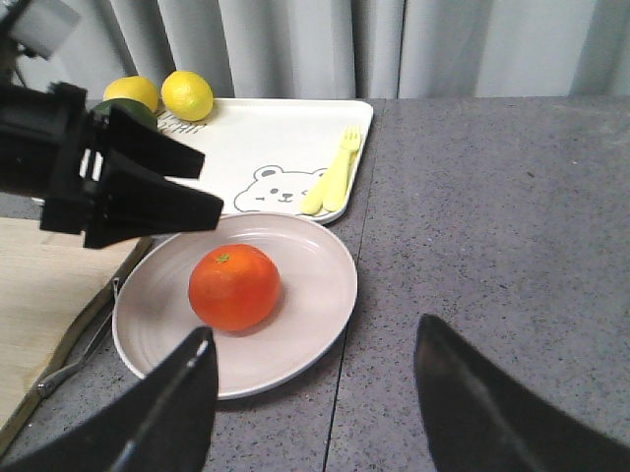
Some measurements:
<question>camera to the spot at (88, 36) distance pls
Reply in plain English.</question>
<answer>Depth: 28.7 in.</answer>
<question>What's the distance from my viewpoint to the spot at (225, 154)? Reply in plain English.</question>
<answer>The camera is 24.2 in from the spot at (225, 154).</answer>
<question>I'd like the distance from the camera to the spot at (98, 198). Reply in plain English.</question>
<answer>Estimated at 10.0 in.</answer>
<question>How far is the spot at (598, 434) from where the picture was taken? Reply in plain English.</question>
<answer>Looks like 2.6 in.</answer>
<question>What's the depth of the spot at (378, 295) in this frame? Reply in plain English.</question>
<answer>Maybe 16.2 in.</answer>
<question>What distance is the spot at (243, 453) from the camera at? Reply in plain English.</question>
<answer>Looks like 12.5 in.</answer>
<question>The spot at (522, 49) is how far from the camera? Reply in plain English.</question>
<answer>25.4 in.</answer>
